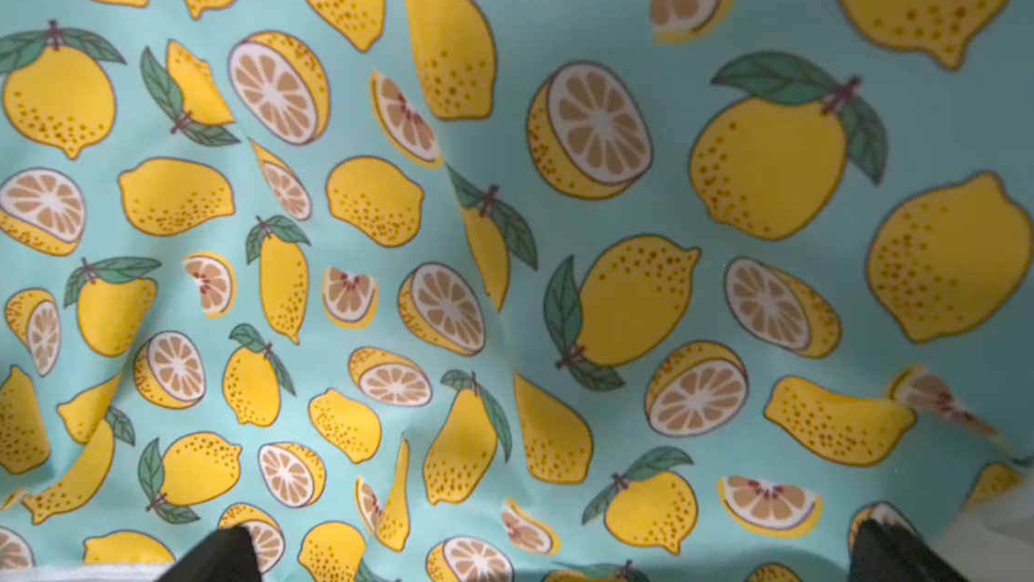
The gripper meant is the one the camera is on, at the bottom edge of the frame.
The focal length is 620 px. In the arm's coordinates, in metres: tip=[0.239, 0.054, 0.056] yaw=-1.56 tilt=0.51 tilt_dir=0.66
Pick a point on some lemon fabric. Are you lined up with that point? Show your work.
Lemon fabric: at (235, 180)
Going straight down, the gripper lands at: (575, 484)
Gap right in the picture ≈ -0.078 m
Gap up in the picture ≈ 0.054 m
Picture right, in the arm's axes = (cos(yaw), sin(yaw)) = (cos(-1.56), sin(-1.56)) = (0.011, -1.000)
Picture up, in the arm's axes = (-sin(yaw), cos(yaw)) = (1.000, 0.011)
Move = gap right × picture right + gap up × picture up = -0.078 × (0.011, -1.000) + 0.054 × (1.000, 0.011) = (0.053, 0.079) m
Target = tip + move = (0.239, 0.054) + (0.053, 0.079) = (0.292, 0.133) m
Distance to move = √(0.053² + 0.079²) = 0.095 m
Lined up (within 0.02 m)? 0.095 ≥ 0.02, so no
